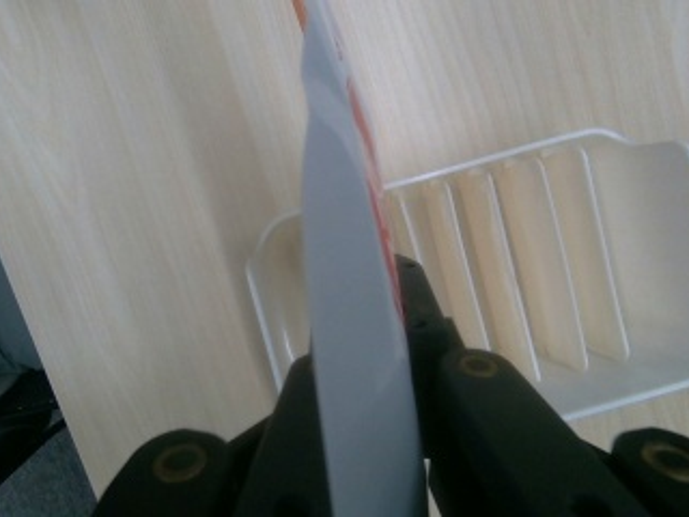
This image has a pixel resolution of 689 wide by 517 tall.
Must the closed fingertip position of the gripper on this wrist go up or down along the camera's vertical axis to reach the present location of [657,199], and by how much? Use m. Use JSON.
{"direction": "up", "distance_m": 0.039}

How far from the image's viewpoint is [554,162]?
27.6 centimetres

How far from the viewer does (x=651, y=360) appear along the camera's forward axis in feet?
0.88

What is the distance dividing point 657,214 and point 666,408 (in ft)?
0.57

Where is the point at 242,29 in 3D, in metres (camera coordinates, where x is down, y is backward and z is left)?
(-0.152, -0.308, 0.068)

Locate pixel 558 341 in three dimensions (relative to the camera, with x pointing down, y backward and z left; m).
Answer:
(0.050, -0.284, -0.129)

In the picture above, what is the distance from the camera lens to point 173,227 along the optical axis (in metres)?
0.32

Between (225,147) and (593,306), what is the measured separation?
25.3 cm

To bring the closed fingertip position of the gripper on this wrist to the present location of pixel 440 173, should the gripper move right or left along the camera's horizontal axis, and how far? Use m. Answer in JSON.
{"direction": "right", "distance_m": 0.049}

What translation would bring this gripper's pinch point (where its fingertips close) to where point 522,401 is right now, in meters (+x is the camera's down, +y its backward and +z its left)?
(0.013, 0.048, -0.018)

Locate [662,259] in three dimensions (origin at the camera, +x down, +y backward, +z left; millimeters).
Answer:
(1, -269, -180)

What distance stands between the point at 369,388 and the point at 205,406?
294mm

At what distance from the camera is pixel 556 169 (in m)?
0.28

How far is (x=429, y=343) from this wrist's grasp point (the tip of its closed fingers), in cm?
3.2

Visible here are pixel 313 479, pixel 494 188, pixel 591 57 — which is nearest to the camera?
pixel 313 479

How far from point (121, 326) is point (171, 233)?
0.07 meters

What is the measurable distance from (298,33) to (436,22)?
93 mm

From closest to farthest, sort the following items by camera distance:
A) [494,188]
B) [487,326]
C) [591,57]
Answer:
[494,188] → [487,326] → [591,57]

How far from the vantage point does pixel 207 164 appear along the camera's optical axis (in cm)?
31.5

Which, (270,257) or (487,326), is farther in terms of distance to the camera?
(270,257)

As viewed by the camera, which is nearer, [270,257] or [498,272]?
[498,272]

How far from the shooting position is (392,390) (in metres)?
0.07

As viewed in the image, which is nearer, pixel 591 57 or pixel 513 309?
pixel 513 309

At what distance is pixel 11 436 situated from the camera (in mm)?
555

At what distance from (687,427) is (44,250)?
1.580ft

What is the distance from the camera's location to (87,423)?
12.87 inches

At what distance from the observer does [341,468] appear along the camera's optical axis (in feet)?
0.20
